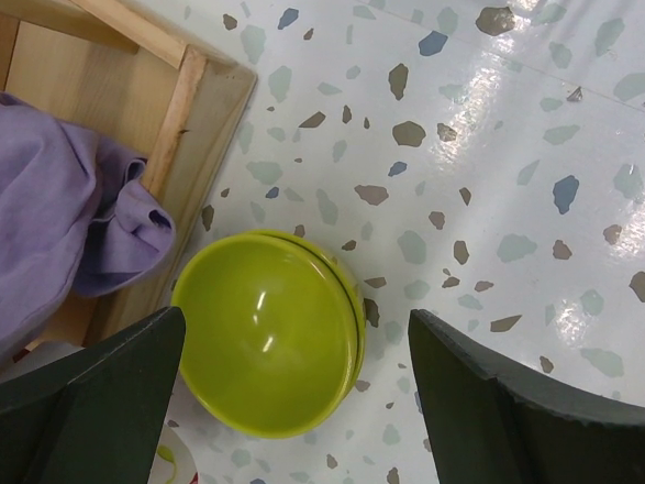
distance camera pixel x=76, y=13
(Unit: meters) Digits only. 0.253
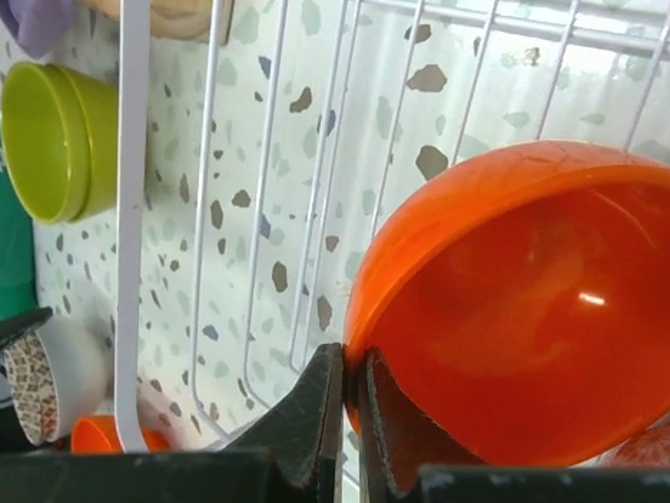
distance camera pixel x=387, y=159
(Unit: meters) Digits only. 0.275
